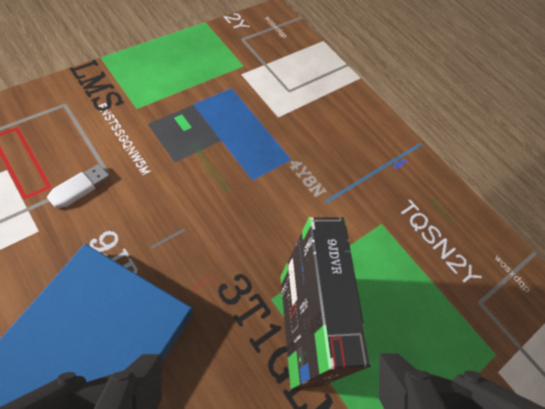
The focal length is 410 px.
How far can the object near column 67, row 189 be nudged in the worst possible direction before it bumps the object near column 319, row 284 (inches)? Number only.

5.3

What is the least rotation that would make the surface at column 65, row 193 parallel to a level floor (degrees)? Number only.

1

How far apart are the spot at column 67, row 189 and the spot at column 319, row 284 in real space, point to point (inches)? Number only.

7.2

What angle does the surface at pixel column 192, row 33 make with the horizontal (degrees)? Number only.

0

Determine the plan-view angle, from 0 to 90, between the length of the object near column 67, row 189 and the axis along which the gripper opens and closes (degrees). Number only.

44

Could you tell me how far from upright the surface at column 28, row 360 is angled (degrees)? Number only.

90

